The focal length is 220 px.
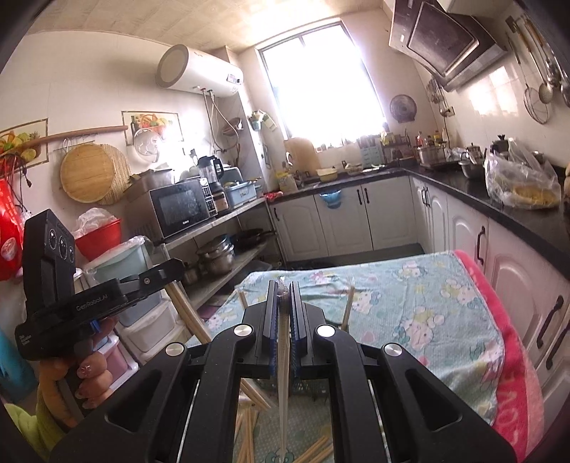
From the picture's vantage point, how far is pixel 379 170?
1749 mm

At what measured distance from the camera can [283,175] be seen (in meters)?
2.305

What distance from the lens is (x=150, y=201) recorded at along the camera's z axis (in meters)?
0.945

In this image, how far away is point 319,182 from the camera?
215.6 centimetres

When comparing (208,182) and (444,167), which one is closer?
(444,167)

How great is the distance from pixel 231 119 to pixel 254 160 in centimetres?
51.5

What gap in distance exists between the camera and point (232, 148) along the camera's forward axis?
211.0 centimetres

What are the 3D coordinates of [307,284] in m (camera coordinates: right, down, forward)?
(0.077, 0.161, 0.694)

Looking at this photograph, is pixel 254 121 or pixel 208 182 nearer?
pixel 208 182

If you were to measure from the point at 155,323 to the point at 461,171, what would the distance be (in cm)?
170.2

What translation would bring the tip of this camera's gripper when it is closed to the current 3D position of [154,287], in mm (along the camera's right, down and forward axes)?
(-110, 8, 29)

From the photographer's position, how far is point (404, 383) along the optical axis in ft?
0.156

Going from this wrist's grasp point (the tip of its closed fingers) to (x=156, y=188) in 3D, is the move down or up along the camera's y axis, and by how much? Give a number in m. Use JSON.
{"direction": "up", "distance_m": 0.272}

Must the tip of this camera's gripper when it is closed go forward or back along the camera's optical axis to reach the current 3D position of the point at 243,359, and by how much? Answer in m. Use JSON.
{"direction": "back", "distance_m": 0.061}

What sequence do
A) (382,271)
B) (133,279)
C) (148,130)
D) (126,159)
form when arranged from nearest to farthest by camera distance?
1. (133,279)
2. (382,271)
3. (126,159)
4. (148,130)

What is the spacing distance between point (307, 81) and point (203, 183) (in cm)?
180.9

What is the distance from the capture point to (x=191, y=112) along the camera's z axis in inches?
67.31

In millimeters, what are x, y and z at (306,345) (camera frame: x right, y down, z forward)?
(8, 42, 74)

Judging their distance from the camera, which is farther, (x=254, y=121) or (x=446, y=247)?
(x=254, y=121)

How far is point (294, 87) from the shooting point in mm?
2155

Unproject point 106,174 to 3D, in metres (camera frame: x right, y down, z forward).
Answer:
(-1.052, -0.353, 0.946)

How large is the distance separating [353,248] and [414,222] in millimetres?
598

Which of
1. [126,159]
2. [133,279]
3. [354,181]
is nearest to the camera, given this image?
[133,279]

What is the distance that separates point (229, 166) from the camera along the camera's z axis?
1.992 m

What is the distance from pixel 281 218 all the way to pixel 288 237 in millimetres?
183

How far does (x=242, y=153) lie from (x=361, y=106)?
1399mm

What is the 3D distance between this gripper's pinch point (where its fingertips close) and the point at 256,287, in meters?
0.655
